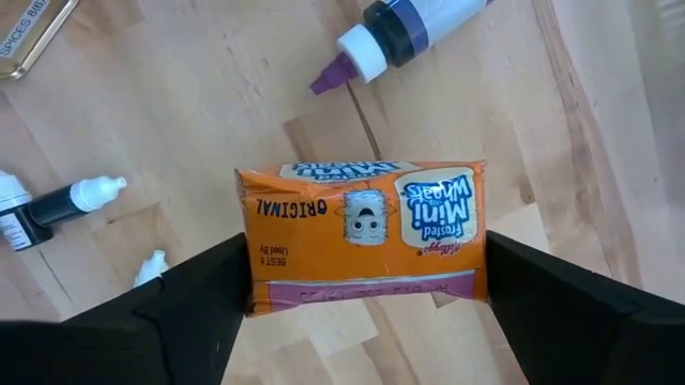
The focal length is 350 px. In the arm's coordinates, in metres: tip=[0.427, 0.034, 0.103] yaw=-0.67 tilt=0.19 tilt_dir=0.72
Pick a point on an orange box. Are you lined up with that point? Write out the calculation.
Orange box: pixel (364, 237)
Where the gripper would land: (375, 251)
Error right in the picture ~ -0.005 m
Error up in the picture ~ 0.010 m
Picture right, in the arm's axes = (cos(yaw), sin(yaw)) = (cos(-0.67), sin(-0.67)) = (0.784, -0.621)
Picture up, in the arm's axes = (-sin(yaw), cos(yaw)) = (0.621, 0.784)
Move = error right * picture right + error up * picture up = -0.005 * (0.784, -0.621) + 0.010 * (0.621, 0.784) = (0.002, 0.011) m
Goal = tip + move = (0.427, 0.034) + (0.002, 0.011) = (0.429, 0.045) m
Distance to move = sqrt(0.002**2 + 0.011**2) = 0.011 m
Lined up (within 0.02 m)? 0.011 < 0.02, so yes
